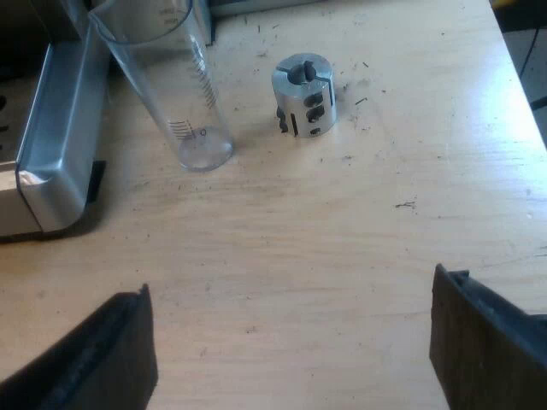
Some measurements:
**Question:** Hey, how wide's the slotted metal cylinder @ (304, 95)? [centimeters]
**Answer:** 3.8

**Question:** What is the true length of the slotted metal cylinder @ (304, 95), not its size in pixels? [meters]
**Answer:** 0.055

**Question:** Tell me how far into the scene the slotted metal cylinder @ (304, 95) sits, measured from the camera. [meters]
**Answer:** 0.330

